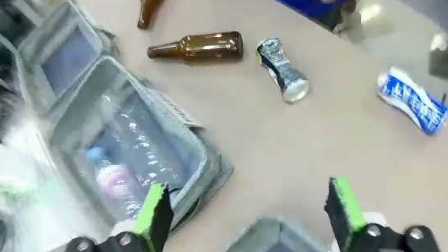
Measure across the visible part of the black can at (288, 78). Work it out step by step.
Physical size ≈ 12.0 cm
Endpoints: (265, 40), (301, 99)
Size in the image = √((301 − 265)² + (99 − 40)²) = 69 px
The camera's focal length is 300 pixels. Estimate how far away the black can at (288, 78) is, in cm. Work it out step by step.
Depth = focal length × physical size / size in the image = 300 × 12.0 / 69 = 52.2 cm
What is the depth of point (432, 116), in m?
0.41
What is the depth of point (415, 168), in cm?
42.1
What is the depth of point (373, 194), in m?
0.42
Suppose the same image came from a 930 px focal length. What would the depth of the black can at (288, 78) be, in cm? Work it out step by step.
Depth = focal length × physical size / size in the image = 930 × 12.0 / 69 = 161.7 cm
